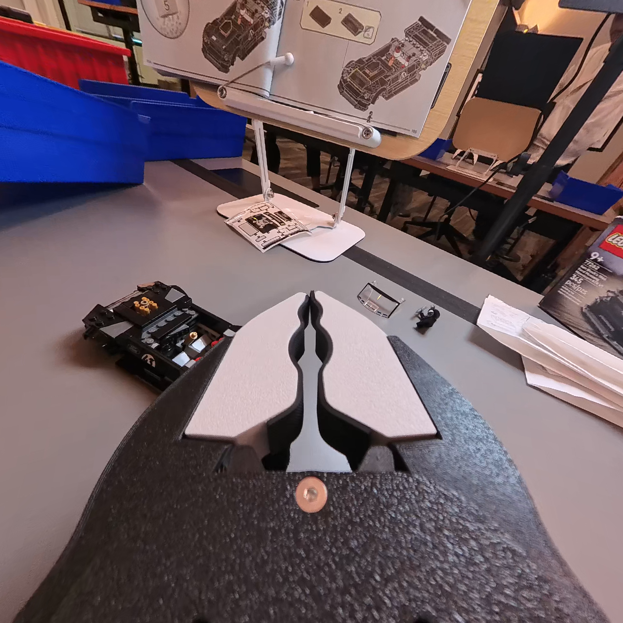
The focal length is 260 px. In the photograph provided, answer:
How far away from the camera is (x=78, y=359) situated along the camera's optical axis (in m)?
0.20

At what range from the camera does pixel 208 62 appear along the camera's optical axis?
0.32 meters

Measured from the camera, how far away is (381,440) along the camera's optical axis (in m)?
0.06

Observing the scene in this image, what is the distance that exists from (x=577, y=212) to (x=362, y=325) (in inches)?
60.09

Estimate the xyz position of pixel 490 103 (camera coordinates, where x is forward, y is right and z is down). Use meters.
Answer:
(1.203, 0.825, -0.958)

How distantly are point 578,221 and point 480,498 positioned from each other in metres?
1.57

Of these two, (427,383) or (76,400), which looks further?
(76,400)

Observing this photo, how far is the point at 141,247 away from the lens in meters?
0.32

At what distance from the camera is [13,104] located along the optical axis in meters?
0.24

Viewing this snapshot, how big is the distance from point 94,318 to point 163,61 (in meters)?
0.35

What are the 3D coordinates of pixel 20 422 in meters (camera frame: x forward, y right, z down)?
(0.161, -0.179, 0.069)

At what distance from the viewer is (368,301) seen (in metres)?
0.32

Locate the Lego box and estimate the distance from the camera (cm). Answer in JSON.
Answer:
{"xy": [586, 286], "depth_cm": 33.8}

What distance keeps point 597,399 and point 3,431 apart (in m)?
0.47

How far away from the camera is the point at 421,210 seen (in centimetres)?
309.6

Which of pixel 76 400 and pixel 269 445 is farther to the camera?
pixel 76 400

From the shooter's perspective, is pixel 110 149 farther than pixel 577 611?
Yes

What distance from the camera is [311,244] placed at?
15.93 inches
